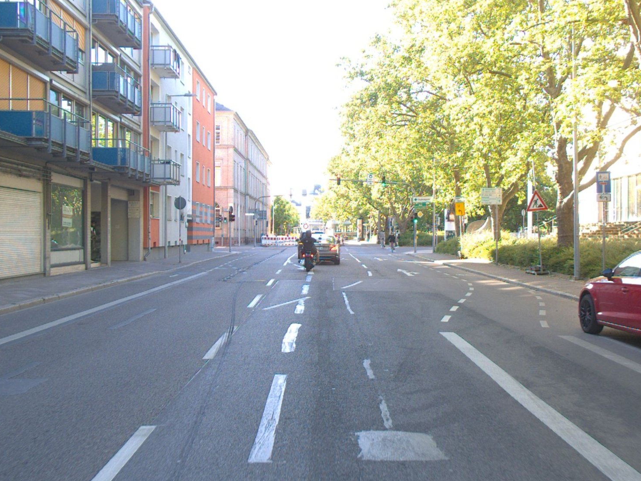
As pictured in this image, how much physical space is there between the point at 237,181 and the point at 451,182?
37364mm

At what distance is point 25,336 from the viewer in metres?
11.0

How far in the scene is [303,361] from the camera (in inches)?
336

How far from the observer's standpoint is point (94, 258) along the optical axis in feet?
96.2

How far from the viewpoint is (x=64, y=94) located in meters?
24.3

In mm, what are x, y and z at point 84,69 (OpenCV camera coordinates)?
(-8914, -6140, 26541)

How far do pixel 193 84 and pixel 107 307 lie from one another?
34893 millimetres

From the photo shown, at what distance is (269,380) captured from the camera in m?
7.35

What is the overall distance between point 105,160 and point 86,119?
1607mm

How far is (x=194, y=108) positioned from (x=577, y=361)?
42351 mm

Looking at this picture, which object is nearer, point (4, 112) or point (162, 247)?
point (4, 112)

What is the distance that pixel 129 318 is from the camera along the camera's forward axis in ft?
42.7

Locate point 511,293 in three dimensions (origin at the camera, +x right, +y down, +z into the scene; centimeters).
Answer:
(513, 135, 1872)

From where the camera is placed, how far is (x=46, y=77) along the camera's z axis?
891 inches

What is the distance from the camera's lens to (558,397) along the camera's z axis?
6.68 m

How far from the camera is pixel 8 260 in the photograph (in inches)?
795

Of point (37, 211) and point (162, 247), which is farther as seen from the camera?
point (162, 247)

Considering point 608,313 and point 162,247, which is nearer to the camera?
point 608,313

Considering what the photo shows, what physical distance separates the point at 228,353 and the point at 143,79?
1124 inches

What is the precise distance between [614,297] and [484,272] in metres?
17.6

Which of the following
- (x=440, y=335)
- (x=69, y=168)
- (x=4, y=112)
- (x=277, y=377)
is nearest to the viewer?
(x=277, y=377)

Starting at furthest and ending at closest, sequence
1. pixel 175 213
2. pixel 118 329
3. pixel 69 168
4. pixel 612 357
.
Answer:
pixel 175 213, pixel 69 168, pixel 118 329, pixel 612 357

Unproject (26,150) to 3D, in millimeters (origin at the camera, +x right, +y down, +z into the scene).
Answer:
(-8111, -2362, 19431)
